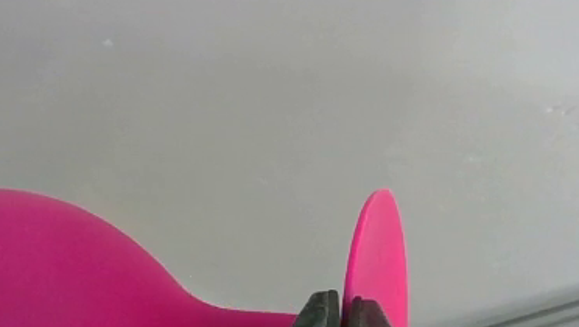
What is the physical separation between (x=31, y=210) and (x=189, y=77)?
0.951 feet

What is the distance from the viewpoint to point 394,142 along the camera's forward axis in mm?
561

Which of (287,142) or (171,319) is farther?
(287,142)

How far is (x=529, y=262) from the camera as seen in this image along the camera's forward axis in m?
0.781

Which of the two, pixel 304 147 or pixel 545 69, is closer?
pixel 545 69

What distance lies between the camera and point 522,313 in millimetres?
909

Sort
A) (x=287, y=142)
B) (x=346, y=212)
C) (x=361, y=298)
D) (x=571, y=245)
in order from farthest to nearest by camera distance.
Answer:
(x=571, y=245)
(x=346, y=212)
(x=287, y=142)
(x=361, y=298)

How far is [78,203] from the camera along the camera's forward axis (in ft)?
1.929

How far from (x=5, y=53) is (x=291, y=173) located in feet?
0.788

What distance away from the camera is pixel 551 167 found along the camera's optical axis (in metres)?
0.611

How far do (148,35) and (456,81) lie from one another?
0.733 ft

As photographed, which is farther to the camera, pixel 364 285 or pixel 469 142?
pixel 469 142

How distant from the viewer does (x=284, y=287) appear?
0.776 meters

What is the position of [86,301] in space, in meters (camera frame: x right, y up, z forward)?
(-0.053, -0.037, 0.181)

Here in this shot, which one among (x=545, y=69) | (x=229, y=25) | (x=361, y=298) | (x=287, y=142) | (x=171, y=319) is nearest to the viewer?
(x=361, y=298)

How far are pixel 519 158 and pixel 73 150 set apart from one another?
0.375 meters

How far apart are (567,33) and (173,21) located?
0.892 feet

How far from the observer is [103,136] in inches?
20.46

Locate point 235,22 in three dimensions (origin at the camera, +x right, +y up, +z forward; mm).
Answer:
(-32, 88, 439)

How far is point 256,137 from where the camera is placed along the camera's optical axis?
0.539 meters

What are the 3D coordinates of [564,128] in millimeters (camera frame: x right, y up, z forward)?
(237, 30, 564)

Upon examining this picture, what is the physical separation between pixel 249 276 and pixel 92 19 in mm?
385

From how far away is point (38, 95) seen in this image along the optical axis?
478 mm
